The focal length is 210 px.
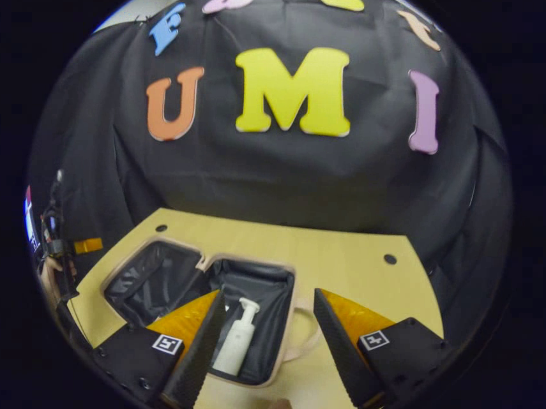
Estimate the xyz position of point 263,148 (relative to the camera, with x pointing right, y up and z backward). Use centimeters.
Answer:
(-2.9, 20.1, -64.5)

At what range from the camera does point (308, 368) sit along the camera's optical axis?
258 mm

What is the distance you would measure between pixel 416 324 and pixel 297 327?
359 millimetres

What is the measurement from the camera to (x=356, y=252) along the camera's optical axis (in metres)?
0.588

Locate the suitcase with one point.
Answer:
(158, 277)

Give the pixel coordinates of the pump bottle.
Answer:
(236, 341)

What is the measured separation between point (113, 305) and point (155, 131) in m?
0.684

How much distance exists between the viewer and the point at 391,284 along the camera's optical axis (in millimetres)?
450

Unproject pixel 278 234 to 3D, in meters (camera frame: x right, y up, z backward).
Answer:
(0.018, -0.109, -0.676)

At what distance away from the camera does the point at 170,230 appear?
0.677 meters

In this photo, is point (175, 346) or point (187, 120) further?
point (187, 120)

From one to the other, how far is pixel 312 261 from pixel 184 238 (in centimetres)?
41.1

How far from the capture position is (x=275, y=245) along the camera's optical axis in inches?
24.27

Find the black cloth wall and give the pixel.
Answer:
(292, 175)

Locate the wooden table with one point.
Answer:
(343, 258)

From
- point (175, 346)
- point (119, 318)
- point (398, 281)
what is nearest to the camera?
point (175, 346)

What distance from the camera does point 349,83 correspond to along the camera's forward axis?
20.08 inches

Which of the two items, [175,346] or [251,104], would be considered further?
[251,104]

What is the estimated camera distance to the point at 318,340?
318 millimetres

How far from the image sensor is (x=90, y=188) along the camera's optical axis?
2.037ft

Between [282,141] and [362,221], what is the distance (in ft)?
1.347
